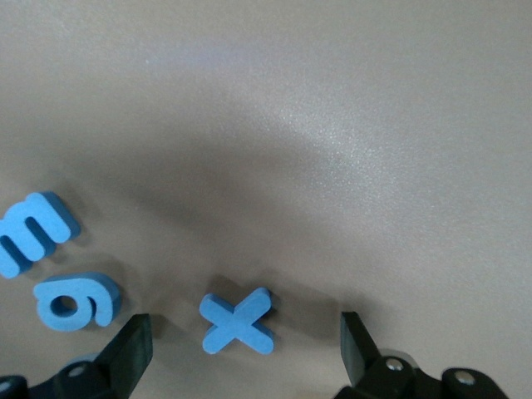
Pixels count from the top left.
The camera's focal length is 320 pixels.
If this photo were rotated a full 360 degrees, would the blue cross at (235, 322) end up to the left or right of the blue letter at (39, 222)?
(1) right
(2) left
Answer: 1
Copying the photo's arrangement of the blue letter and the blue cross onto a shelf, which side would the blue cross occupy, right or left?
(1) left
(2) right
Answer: 2
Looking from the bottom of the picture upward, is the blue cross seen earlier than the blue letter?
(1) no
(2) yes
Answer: 2
